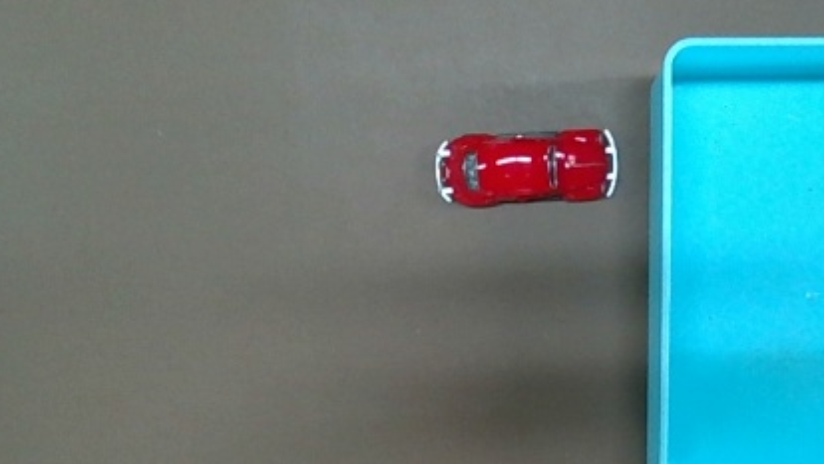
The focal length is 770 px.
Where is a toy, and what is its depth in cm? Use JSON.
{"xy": [524, 170], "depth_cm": 47.6}
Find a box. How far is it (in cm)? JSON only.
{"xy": [817, 311], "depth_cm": 52.8}
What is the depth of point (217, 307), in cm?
53.1
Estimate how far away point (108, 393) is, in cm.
54.1
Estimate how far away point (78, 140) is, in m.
0.512
